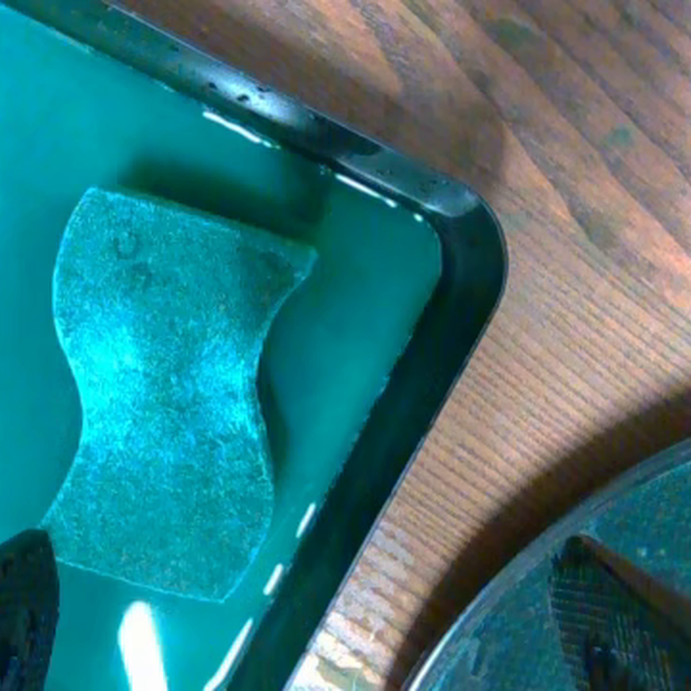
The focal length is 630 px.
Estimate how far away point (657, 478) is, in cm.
20.6
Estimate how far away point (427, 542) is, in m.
0.22
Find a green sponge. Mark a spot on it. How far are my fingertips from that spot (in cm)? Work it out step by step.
Where the fingertips would meet: pixel (298, 566), depth ~ 9.5 cm
Green sponge: pixel (167, 423), depth ~ 18.3 cm
Forward = object depth - fingertip depth = 18.3 - 9.5 = 8.8 cm
Right of the fingertips ~ -3.9 cm
Down from the fingertips ~ -1.1 cm
Straight-line distance = sqrt(forward**2 + right**2 + down**2) = sqrt(8.8**2 + (-3.9)**2 + (-1.1)**2) = 9.7 cm
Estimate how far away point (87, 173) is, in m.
0.19
